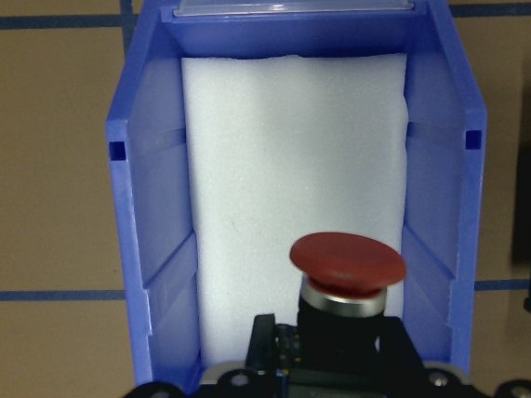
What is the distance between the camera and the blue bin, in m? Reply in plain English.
0.291 meters.

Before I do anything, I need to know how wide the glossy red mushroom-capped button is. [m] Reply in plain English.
Approximately 0.037 meters.

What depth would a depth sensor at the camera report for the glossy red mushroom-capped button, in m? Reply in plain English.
I'd estimate 0.136 meters.

